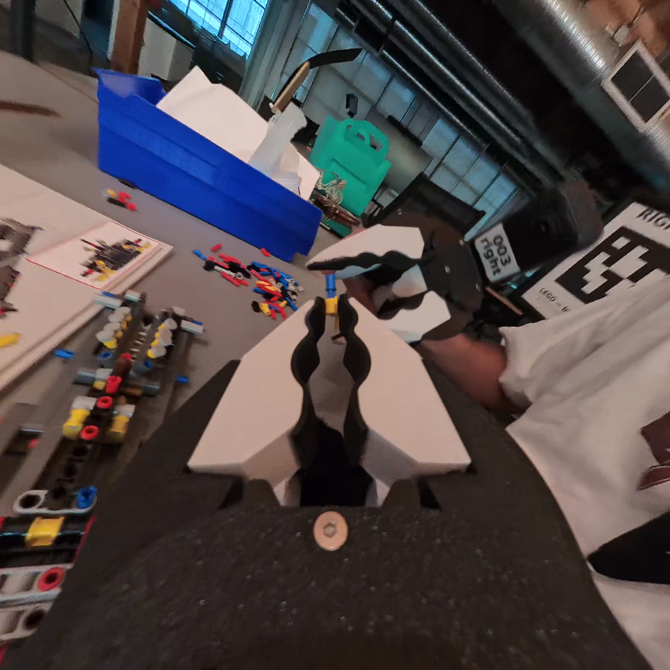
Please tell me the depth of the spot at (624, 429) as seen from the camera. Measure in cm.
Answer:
~23.7 centimetres
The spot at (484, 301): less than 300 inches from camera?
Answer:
yes
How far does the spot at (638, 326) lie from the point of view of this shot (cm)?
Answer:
~28.0 centimetres
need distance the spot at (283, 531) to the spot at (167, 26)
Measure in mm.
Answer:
~5707 millimetres
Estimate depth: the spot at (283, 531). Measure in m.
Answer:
~0.049 metres
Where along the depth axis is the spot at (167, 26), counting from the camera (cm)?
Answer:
~357.2 centimetres
